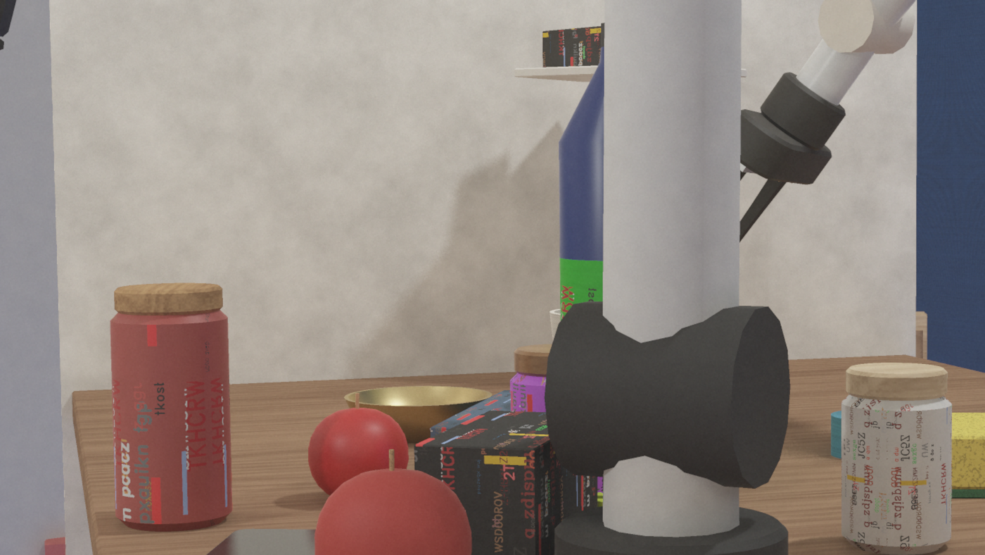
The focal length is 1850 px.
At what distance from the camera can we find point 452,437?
1.00m

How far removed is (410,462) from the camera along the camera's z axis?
1356 millimetres

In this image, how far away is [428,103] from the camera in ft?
6.08

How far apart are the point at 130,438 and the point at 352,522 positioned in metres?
0.28

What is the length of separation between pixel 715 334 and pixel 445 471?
168 millimetres

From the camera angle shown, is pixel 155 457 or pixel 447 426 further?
pixel 447 426

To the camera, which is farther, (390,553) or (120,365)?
(120,365)

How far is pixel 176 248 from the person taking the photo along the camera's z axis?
1.80m

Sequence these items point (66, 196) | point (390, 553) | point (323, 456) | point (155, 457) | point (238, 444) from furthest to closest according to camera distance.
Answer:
point (66, 196), point (238, 444), point (323, 456), point (155, 457), point (390, 553)

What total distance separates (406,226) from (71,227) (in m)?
0.33

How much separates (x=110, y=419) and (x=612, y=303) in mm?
774

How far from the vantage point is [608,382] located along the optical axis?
3.017 ft

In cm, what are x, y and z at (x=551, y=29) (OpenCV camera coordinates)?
(6.0, -25.2, 187.8)

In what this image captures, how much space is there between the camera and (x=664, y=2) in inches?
35.88

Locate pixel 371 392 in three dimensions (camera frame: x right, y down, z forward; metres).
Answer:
(-0.099, 0.094, 1.504)

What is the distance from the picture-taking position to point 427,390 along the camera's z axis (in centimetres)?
152.1

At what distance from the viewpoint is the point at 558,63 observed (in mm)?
1761
